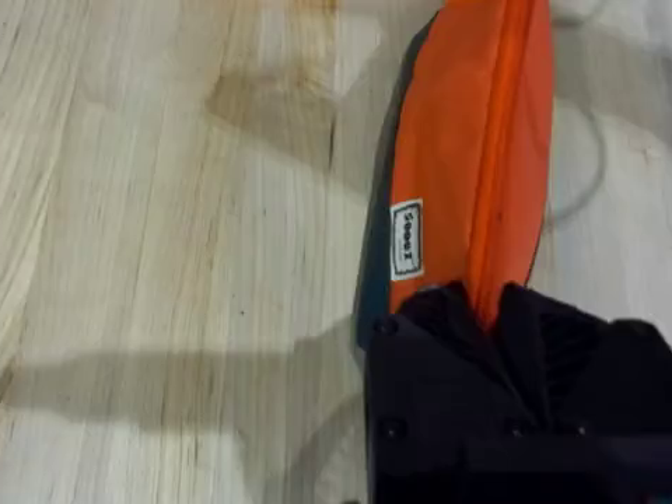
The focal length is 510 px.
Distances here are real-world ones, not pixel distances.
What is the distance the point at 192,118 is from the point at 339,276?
0.117 meters

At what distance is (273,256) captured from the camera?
267 mm

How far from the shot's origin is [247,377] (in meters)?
0.247

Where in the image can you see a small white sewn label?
(406, 240)

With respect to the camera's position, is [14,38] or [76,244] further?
[14,38]

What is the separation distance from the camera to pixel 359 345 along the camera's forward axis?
260 millimetres

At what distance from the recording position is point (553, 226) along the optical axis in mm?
302

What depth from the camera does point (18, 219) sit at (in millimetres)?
250

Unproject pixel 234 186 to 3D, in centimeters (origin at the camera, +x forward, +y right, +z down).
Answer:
(27.4, -5.4, -3.5)

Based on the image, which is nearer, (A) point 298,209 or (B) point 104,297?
(B) point 104,297

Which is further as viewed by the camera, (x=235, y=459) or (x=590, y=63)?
(x=590, y=63)

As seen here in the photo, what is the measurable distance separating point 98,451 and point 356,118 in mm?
215

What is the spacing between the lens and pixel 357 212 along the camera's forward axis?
282 millimetres

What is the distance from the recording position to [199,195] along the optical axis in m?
0.269

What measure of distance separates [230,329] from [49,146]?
13.0 centimetres

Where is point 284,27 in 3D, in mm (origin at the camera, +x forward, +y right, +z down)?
(309, -30, -135)

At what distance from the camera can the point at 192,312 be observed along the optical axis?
251 millimetres

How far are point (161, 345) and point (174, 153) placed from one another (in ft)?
0.329
